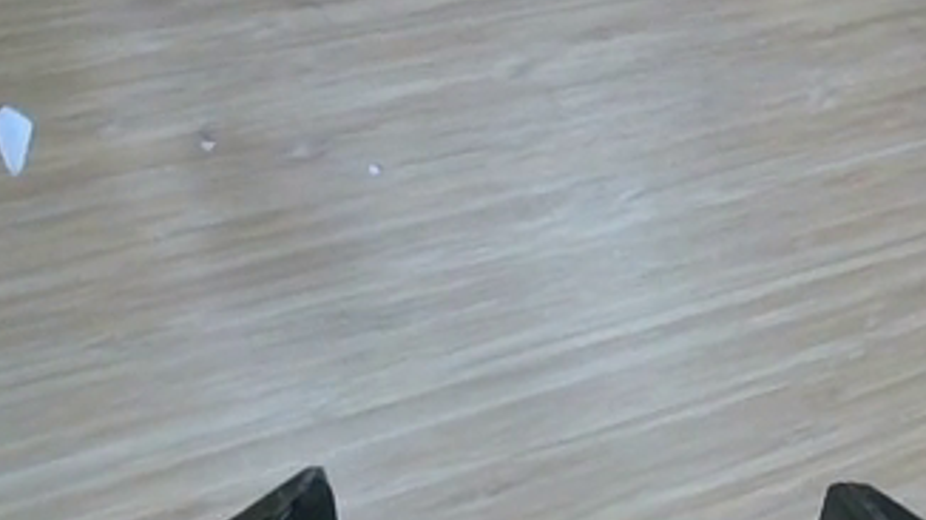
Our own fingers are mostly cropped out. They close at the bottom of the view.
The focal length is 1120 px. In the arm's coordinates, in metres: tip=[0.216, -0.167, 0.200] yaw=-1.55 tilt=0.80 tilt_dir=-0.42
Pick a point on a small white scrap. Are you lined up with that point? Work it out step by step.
Small white scrap: at (12, 123)
Where the gripper would land if lowered vertically: (327, 322)
Error right in the picture ~ -0.076 m
Error up in the picture ~ 0.056 m
Picture right, in the arm's axes = (cos(yaw), sin(yaw)) = (cos(-1.55), sin(-1.55)) = (0.021, -1.000)
Picture up, in the arm's axes = (-sin(yaw), cos(yaw)) = (1.000, 0.021)
Move = error right * picture right + error up * picture up = -0.076 * (0.021, -1.000) + 0.056 * (1.000, 0.021) = (0.054, 0.077) m
Target = tip + move = (0.216, -0.167) + (0.054, 0.077) = (0.270, -0.090) m
Distance to move = sqrt(0.054**2 + 0.077**2) = 0.094 m
Lined up (within 0.02 m)? 0.094 >= 0.02, so no
